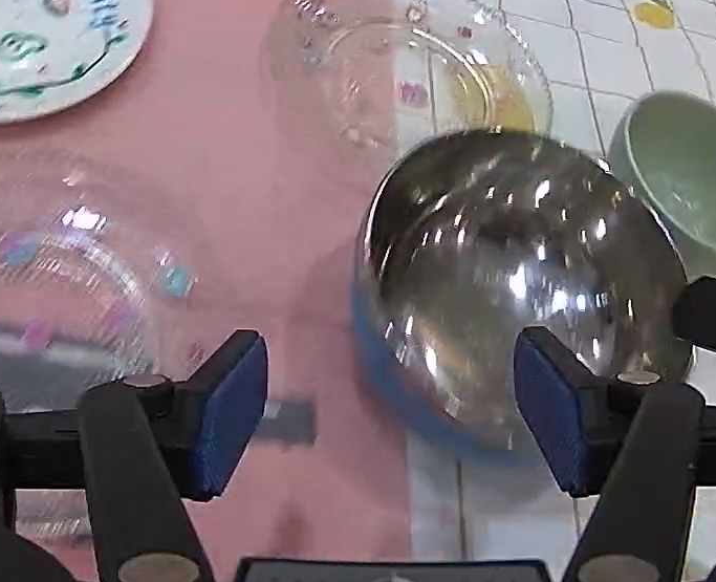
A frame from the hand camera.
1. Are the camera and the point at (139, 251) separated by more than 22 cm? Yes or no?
yes
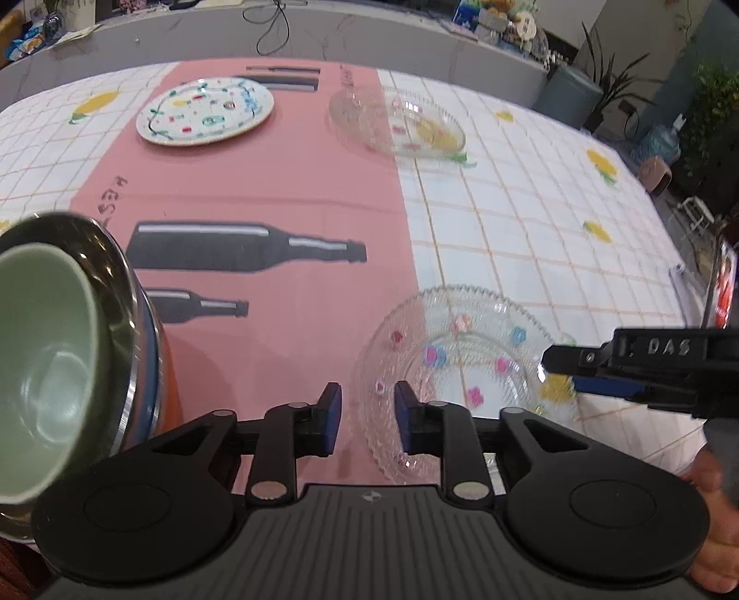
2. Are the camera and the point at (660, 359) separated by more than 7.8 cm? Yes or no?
yes
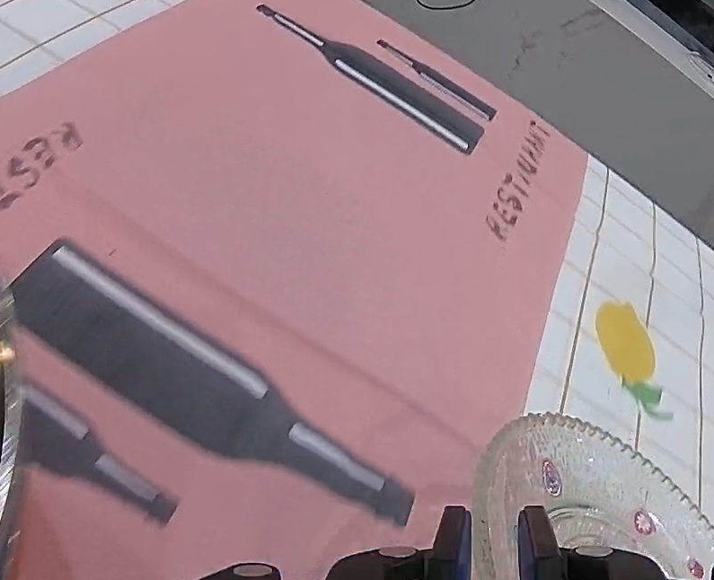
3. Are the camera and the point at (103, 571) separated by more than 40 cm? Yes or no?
no
